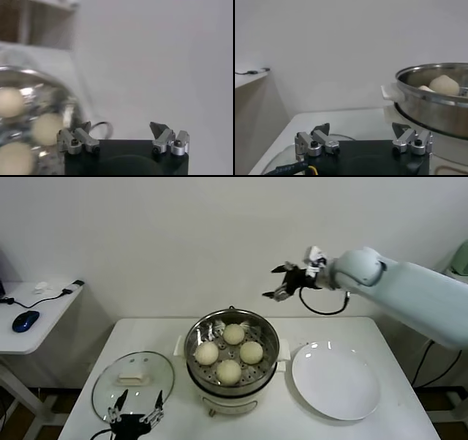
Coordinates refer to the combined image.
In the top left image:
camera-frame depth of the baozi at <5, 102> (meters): 0.358
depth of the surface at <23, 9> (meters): 1.042
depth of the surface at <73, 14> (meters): 0.724
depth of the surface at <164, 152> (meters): 0.149
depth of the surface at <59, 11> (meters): 0.850
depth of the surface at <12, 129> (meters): 0.354
